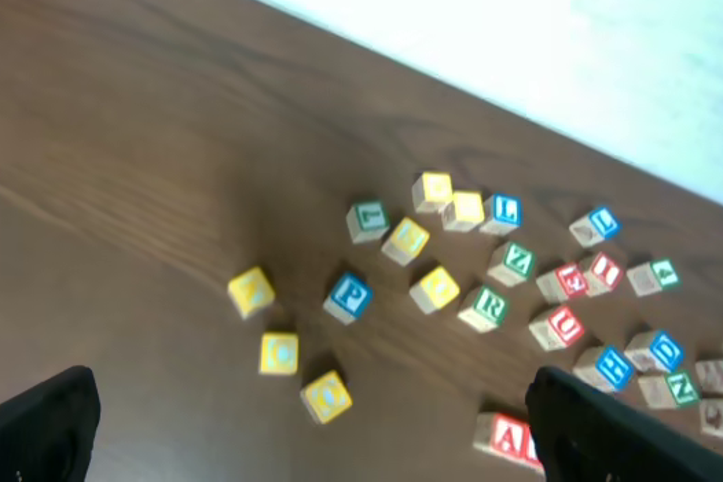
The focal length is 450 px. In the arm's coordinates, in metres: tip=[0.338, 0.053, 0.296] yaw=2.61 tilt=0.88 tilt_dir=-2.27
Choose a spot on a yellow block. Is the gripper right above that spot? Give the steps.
Yellow block: at (276, 342)
Going straight down, the gripper lands at: (235, 417)
Offset right in the picture ~ 0.028 m
Offset up in the picture ~ 0.057 m
Picture right, in the arm's axes = (cos(yaw), sin(yaw)) = (cos(2.61), sin(2.61)) = (-0.862, 0.507)
Picture up, in the arm's axes = (-sin(yaw), cos(yaw)) = (-0.507, -0.862)
Move = offset right * picture right + offset up * picture up = 0.028 * (-0.862, 0.507) + 0.057 * (-0.507, -0.862) = (-0.053, -0.035) m
Goal = tip + move = (0.338, 0.053) + (-0.053, -0.035) = (0.285, 0.018) m
Length of the move = sqrt((-0.053)**2 + (-0.035)**2) = 0.064 m
Lined up (within 0.02 m)? 0.064 >= 0.02, so no
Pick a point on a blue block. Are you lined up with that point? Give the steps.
Blue block: at (351, 294)
Going straight down, the gripper lands at: (235, 417)
Offset right in the picture ~ 0.092 m
Offset up in the picture ~ 0.100 m
Picture right, in the arm's axes = (cos(yaw), sin(yaw)) = (cos(2.61), sin(2.61)) = (-0.862, 0.507)
Picture up, in the arm's axes = (-sin(yaw), cos(yaw)) = (-0.507, -0.862)
Move = offset right * picture right + offset up * picture up = 0.092 * (-0.862, 0.507) + 0.100 * (-0.507, -0.862) = (-0.130, -0.040) m
Goal = tip + move = (0.338, 0.053) + (-0.130, -0.040) = (0.208, 0.013) m
Length of the move = sqrt((-0.130)**2 + (-0.040)**2) = 0.136 m
Lined up (within 0.02 m)? 0.136 >= 0.02, so no
